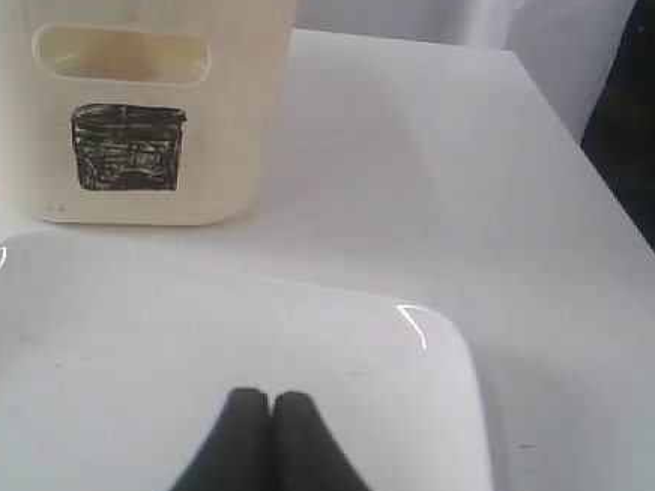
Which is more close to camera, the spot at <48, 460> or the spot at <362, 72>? The spot at <48, 460>
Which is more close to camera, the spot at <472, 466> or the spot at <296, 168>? The spot at <472, 466>
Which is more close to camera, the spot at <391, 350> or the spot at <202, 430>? The spot at <202, 430>
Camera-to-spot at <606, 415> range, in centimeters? About 36.8 cm
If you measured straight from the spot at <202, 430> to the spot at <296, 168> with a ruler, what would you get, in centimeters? About 24.1 cm
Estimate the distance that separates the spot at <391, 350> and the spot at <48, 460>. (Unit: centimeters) About 17.2 cm
